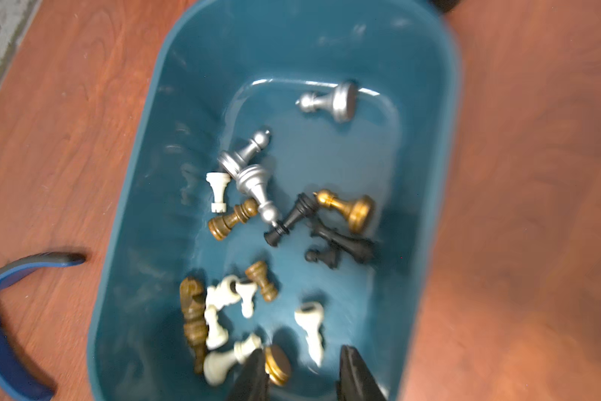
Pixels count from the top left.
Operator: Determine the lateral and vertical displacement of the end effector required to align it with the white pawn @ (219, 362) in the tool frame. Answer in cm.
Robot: Move 6.3 cm left and 7.6 cm down.
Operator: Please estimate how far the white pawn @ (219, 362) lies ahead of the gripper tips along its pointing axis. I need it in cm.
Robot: Approx. 5.5 cm.
